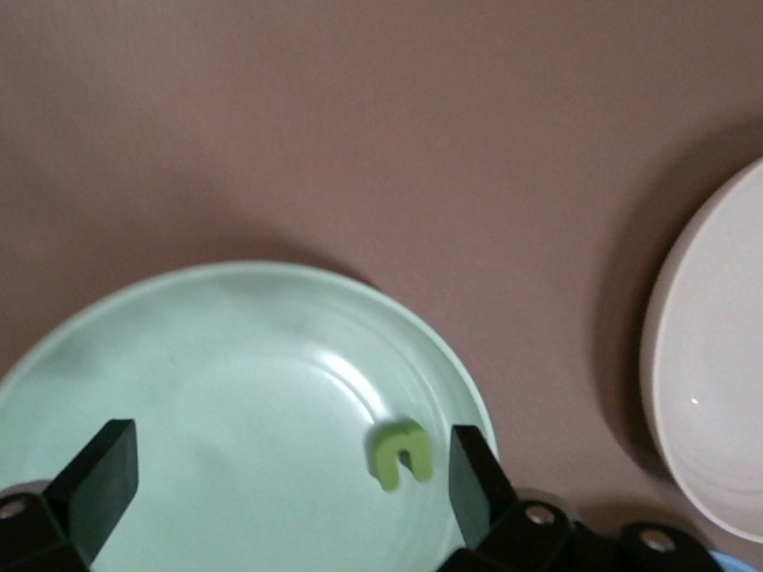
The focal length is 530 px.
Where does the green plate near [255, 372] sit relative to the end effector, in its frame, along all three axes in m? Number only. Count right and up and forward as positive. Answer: [-0.018, 0.011, 0.041]
